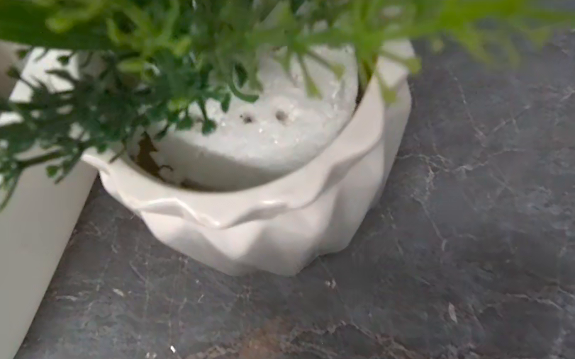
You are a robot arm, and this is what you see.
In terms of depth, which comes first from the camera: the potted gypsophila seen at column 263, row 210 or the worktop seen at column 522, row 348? The potted gypsophila.
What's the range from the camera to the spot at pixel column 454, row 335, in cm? About 16.1 centimeters.
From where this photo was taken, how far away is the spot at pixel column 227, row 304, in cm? About 16.9 centimeters.
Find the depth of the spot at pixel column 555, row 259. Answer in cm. About 16.6 centimeters.
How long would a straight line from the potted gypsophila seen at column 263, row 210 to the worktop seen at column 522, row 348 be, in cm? About 11.0 centimeters.
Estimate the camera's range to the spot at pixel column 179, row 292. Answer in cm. About 17.2 centimeters.
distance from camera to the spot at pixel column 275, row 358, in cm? About 16.3 centimeters.
